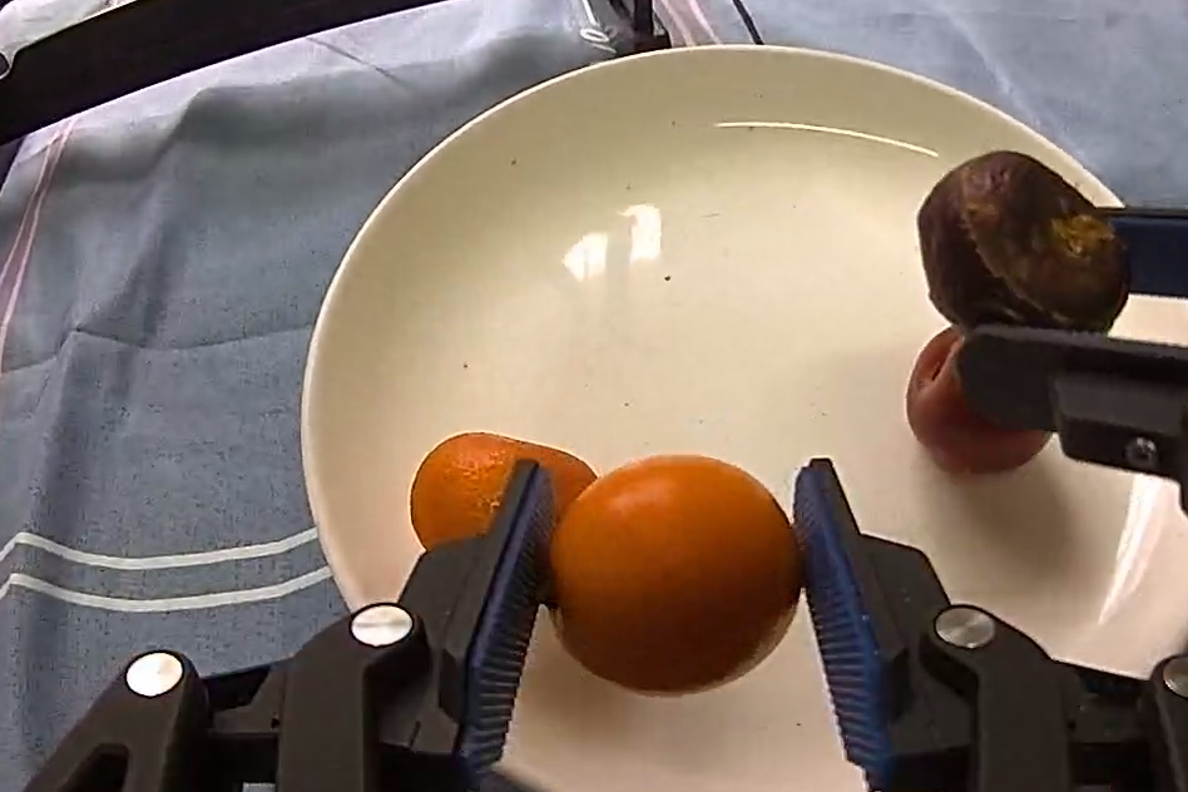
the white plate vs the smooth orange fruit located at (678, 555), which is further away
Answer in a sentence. Of the white plate and the smooth orange fruit located at (678, 555), the one farther from the camera is the white plate.
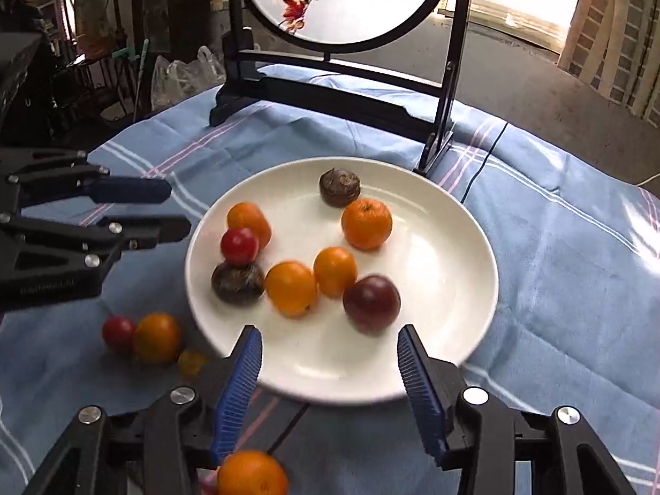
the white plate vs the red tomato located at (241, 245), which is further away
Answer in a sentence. Of the white plate and the red tomato located at (241, 245), the one farther from the camera is the white plate.
